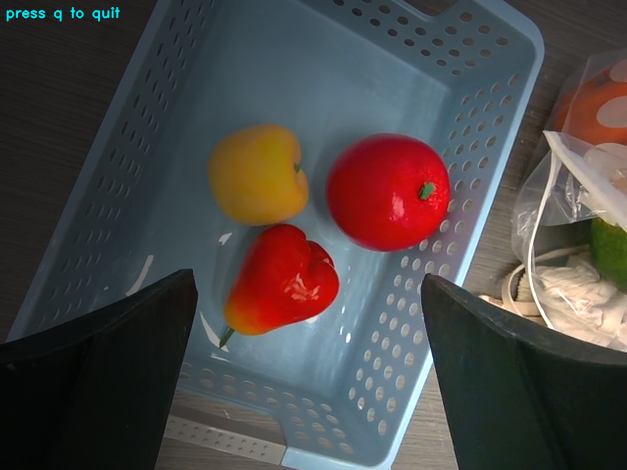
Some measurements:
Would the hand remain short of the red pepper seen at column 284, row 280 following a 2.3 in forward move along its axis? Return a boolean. False
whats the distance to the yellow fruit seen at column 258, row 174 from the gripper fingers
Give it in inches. 3.7
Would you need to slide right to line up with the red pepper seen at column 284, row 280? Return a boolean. False
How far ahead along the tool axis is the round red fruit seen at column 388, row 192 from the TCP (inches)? 3.2
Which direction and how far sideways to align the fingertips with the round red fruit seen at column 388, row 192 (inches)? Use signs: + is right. 1.8
